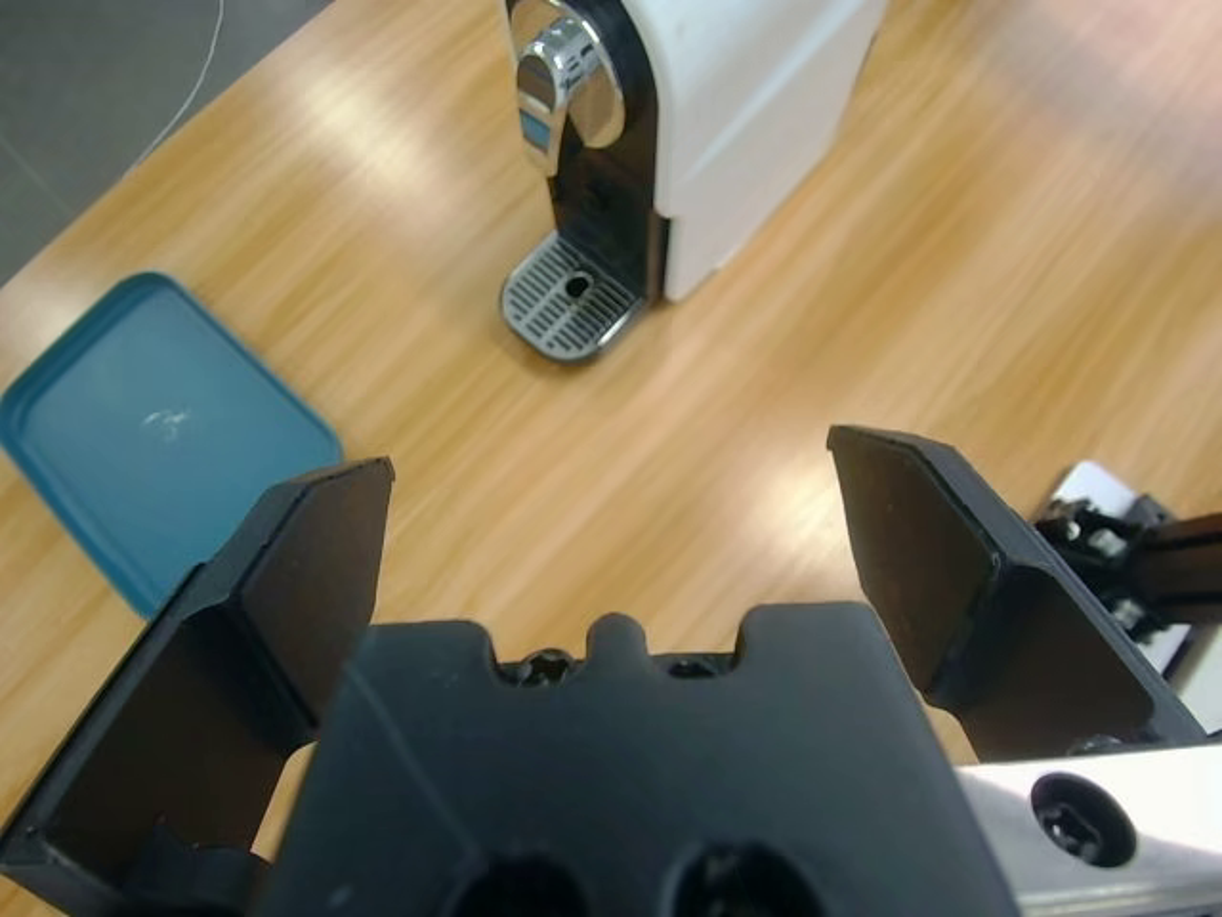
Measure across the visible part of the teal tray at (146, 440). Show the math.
Real size ~ 17.3 cm
Edge pixels: (55, 516), (250, 354)
Size in the image = sqrt((250 - 55)**2 + (516 - 354)**2) = 254 px
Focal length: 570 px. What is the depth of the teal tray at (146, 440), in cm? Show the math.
Distance from the camera = focal length * real size / size in the image = 570 * 17.3 / 254 = 38.8 cm
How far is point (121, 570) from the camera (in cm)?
37.9
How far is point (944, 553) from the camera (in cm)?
8.8
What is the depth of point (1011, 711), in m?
0.081
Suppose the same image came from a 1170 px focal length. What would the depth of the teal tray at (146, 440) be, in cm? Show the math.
Distance from the camera = focal length * real size / size in the image = 1170 * 17.3 / 254 = 79.7 cm
